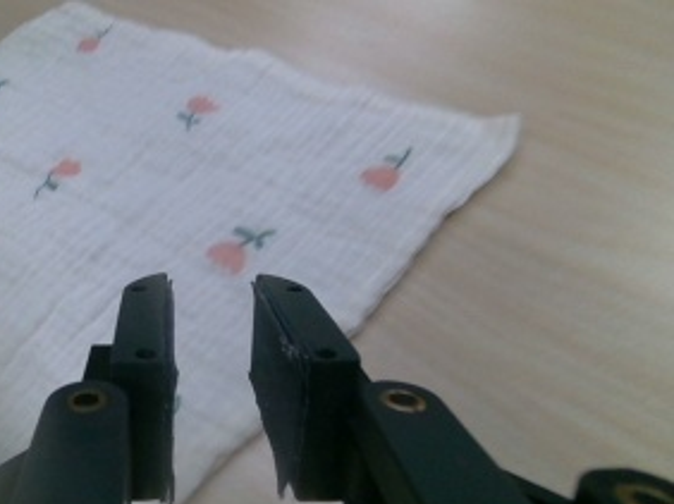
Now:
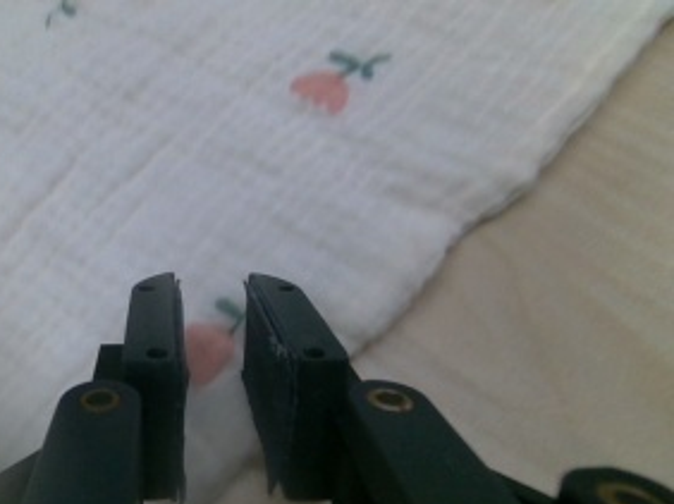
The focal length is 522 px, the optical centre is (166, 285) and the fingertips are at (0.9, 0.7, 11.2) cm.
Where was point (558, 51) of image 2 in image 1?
[381, 234]
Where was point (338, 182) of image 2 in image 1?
[234, 326]
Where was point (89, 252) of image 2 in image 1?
[64, 374]
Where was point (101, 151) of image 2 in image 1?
[73, 300]
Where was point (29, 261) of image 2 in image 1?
[21, 381]
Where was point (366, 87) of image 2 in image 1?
[258, 254]
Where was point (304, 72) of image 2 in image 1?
[216, 242]
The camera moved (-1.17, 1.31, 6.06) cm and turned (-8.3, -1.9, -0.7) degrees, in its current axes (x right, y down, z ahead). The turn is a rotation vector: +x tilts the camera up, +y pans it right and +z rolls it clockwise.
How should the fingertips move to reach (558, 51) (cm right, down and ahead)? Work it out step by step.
Match in image 1: (381, 234)
Lens distortion: small
With the camera's turn undone = (381, 234) rotated by (8.3, 1.9, 0.7) degrees = (408, 158)
Disparity in x = 408 − 558 = -150 px
Pixels from centre = 408 − 166 = 242 px
Depth = (focal length × move right − pixels from centre × move ahead) ÷ disparity = (522 × (-1.17) − 242 × 6.06) ÷ (-150) = (-610.74 − 1466.52) ÷ (-150) = -2077.26 ÷ (-150) = 13.8 cm
Right of the camera ≈ 10.5 cm
Down from the camera ≈ -6.3 cm
From the fingertips = (right, down, depth) − fingertips = (10.5, -6.3, 13.8) − (0.9, 0.7, 11.2) = (9.6, -7.0, 2.6) cm
If I closed now, would that point be between the fingertips? no
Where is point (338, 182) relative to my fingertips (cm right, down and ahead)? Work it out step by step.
Match in image 1: (234, 326)
Lens distortion: small
With the camera's turn undone = (234, 326) rotated by (8.3, 1.9, 0.7) degrees = (252, 251)
Disparity in x = 252 − 338 = -86 px
Pixels from centre = 252 − 166 = 86 px
Depth = (focal length × move right − pixels from centre × move ahead) ÷ disparity = (522 × (-1.17) − 86 × 6.06) ÷ (-86) = (-610.74 − 521.16) ÷ (-86) = -1131.9 ÷ (-86) = 13.2 cm
Right of the camera = (x − centre x) × depth ÷ focal length = (338 − 166) × 13.2 ÷ 522 = 4.3 cm
Down from the camera = (y − centre y) × depth ÷ focal length = (182 − 285) × 13.2 ÷ 522 = -2.6 cm
From the fingertips = (right, down, depth) − fingertips = (4.3, -2.6, 13.2) − (0.9, 0.7, 11.2) = (3.4, -3.3, 2.0) cm
If I closed now, would that point be between the fingertips? no
